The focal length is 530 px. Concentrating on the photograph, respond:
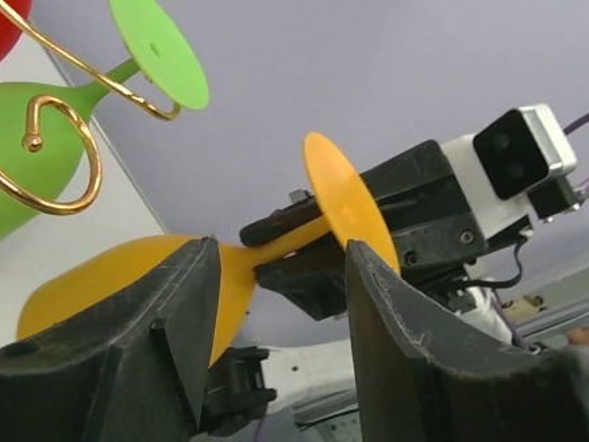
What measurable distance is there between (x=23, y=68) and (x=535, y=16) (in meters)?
0.720

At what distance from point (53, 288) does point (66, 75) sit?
63.8 cm

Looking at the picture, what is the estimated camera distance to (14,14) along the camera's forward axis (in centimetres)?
21.2

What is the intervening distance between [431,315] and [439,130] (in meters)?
0.768

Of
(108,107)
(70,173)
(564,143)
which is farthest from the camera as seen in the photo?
(108,107)

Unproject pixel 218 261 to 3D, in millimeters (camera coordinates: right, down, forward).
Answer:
(-20, 11, 142)

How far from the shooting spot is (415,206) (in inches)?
11.44

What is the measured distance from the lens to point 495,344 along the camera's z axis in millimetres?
79

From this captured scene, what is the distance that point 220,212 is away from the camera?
0.895m

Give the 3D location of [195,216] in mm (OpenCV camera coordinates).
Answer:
(-168, -8, 902)

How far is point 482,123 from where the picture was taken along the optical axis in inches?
31.81

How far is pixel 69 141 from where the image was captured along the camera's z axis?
0.281m

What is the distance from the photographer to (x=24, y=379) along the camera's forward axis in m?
0.043

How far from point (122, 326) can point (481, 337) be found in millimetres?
57

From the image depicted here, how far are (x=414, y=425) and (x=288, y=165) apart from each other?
2.623 feet

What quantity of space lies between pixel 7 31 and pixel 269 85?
1.716 ft

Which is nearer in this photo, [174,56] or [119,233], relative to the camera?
[174,56]

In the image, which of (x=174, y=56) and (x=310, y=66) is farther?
(x=310, y=66)

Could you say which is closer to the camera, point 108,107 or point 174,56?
point 174,56

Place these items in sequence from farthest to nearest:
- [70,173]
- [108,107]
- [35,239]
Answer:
[108,107], [35,239], [70,173]

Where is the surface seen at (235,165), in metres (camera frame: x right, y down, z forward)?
(-0.096, -0.091, 0.860)

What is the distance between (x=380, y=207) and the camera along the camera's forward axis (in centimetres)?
29.0

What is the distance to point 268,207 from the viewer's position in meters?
0.885
